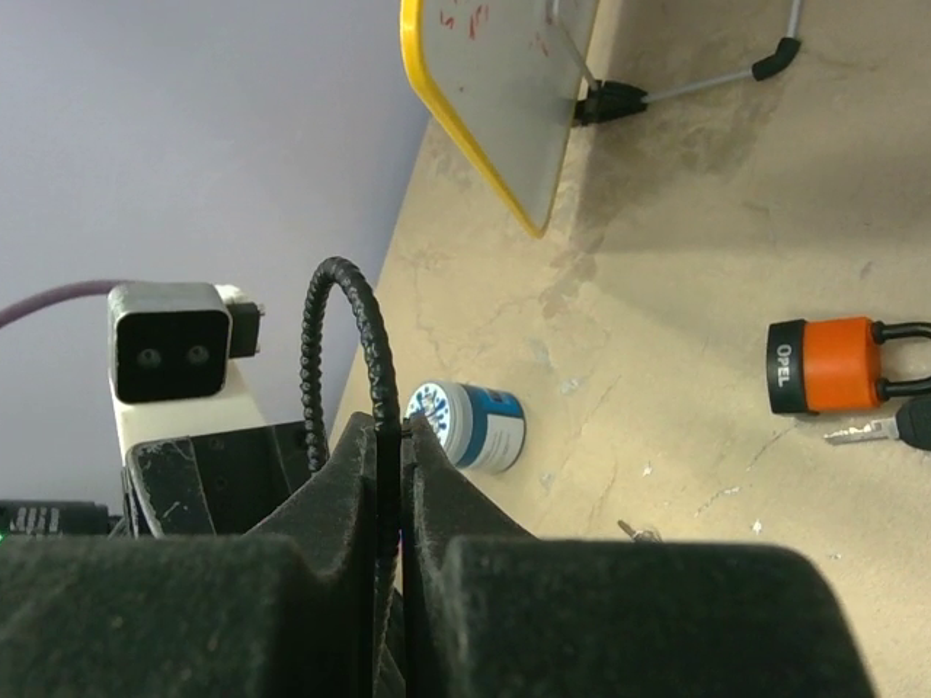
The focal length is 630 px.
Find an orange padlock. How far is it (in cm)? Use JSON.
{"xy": [824, 367], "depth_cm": 28.6}
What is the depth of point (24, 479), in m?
0.650
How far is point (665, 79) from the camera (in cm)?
41.5
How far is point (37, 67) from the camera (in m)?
0.541
